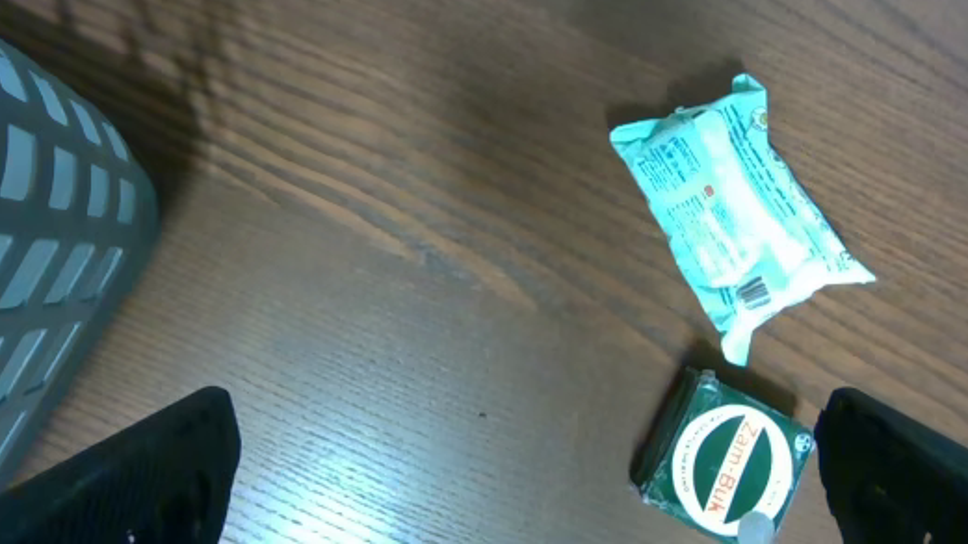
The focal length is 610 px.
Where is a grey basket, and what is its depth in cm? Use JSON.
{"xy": [41, 221], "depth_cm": 18.0}
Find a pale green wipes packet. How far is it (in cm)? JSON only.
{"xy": [760, 253], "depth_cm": 27.2}
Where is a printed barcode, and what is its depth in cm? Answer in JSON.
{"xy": [751, 294], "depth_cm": 27.3}
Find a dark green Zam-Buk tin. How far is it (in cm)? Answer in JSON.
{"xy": [718, 468], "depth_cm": 26.7}
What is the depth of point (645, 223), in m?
0.306
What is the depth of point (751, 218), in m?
0.274
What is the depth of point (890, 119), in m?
0.327
